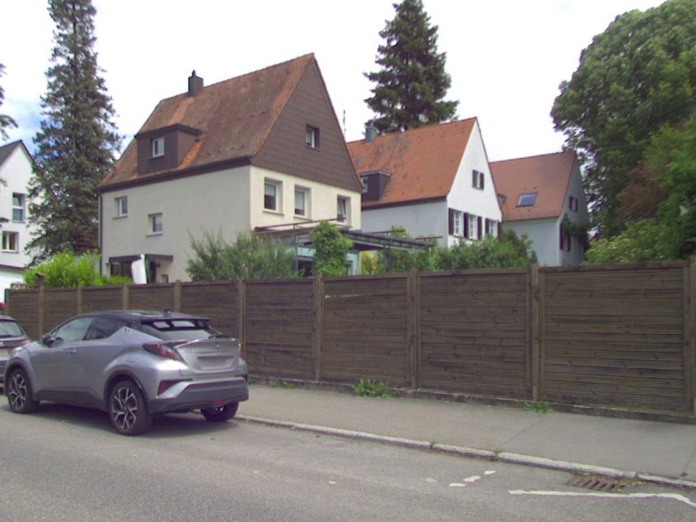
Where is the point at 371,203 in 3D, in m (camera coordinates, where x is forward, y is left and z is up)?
(37.64, -1.22, 3.12)

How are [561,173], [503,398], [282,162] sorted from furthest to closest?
1. [561,173]
2. [282,162]
3. [503,398]

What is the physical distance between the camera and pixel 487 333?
9.89 meters

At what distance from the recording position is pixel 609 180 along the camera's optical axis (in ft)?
149

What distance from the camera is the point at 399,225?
120 ft

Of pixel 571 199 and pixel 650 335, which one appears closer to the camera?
pixel 650 335

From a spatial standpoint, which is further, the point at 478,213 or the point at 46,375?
the point at 478,213

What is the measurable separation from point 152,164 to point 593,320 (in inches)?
867

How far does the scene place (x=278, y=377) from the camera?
11998 mm

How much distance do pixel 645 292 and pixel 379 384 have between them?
4065mm

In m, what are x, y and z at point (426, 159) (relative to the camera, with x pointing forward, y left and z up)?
(38.25, -4.25, 5.50)

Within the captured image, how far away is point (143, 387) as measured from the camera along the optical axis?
7724mm

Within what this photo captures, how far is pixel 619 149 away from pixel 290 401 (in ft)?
130

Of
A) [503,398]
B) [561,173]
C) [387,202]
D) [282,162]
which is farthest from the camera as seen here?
[561,173]

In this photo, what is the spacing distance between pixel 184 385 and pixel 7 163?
3831cm

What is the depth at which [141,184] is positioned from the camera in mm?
27281

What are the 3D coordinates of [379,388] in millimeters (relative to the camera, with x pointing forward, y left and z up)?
(10735, -484, -2007)

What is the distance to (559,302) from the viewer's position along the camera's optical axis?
936cm

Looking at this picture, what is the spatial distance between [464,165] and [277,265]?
2224 cm

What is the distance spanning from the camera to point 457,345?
10.1 meters

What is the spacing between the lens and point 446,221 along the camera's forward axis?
35.1 meters

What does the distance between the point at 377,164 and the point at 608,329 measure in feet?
104

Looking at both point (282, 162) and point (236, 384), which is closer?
point (236, 384)
